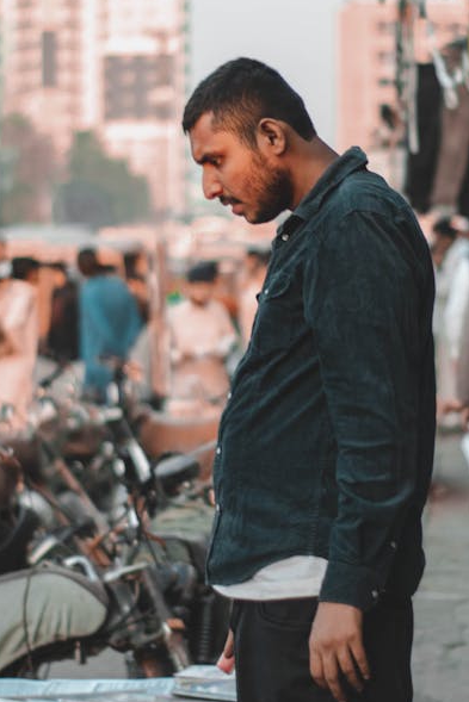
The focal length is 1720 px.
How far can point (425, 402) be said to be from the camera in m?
3.30

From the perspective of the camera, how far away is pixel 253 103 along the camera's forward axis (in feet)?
10.6

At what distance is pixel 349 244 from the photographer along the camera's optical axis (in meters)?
3.07

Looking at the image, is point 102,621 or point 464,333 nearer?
point 102,621

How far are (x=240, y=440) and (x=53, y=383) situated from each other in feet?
30.6

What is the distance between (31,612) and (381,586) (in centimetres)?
276

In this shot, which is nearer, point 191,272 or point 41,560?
point 41,560

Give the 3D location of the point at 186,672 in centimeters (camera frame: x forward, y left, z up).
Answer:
(477, 13, -88)

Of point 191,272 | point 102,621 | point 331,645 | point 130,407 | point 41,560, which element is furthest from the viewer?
point 191,272

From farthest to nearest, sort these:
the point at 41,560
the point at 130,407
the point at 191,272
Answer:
the point at 191,272 > the point at 130,407 > the point at 41,560

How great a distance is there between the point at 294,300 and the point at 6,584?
8.92 feet

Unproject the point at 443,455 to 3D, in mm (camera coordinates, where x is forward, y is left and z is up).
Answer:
(16892, -2044, -1027)

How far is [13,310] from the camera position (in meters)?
12.4

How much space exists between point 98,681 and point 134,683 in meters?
0.11

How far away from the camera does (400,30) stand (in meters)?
14.8

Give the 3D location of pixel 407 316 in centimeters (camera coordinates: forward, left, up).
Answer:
(308, -31, 6)

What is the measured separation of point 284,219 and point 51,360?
968 cm

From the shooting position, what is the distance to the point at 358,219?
3.09 m

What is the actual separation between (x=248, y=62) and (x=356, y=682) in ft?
3.87

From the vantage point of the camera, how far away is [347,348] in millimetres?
3022

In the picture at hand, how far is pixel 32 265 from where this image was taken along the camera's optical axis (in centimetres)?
1329

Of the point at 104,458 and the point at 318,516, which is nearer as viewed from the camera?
the point at 318,516

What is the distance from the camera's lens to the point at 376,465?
9.81 feet
